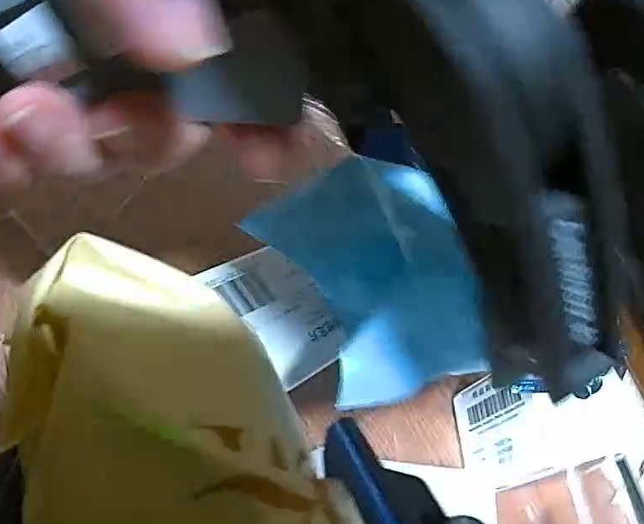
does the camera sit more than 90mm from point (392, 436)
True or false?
true
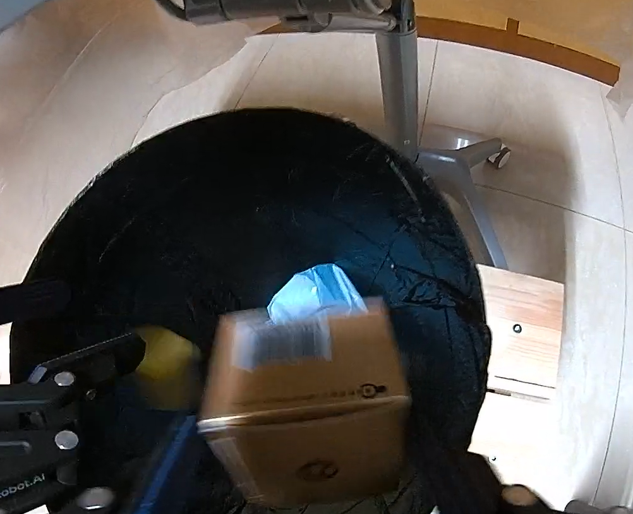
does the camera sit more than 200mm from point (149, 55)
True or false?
true
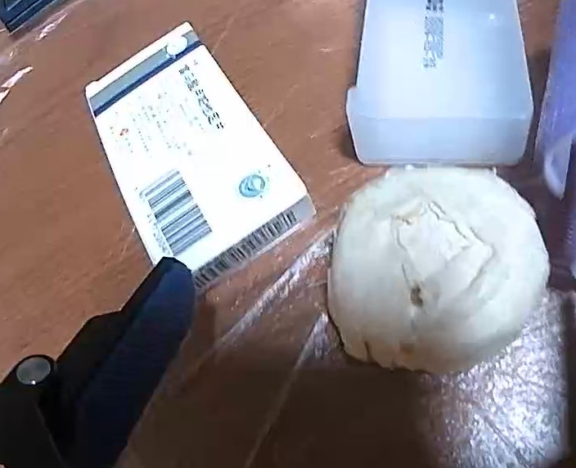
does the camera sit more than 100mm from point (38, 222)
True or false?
true
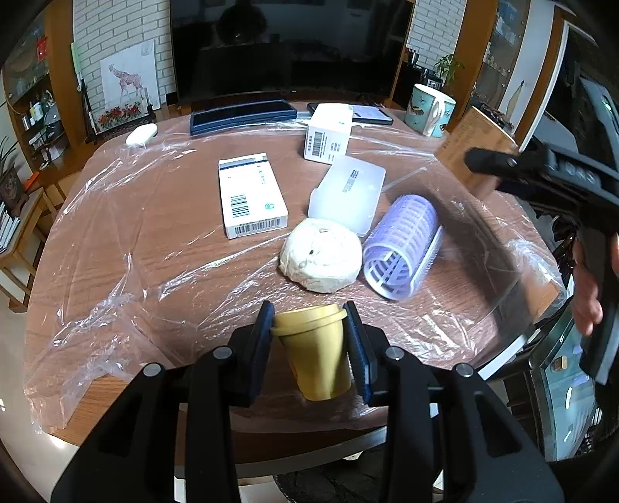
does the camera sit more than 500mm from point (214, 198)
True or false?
false
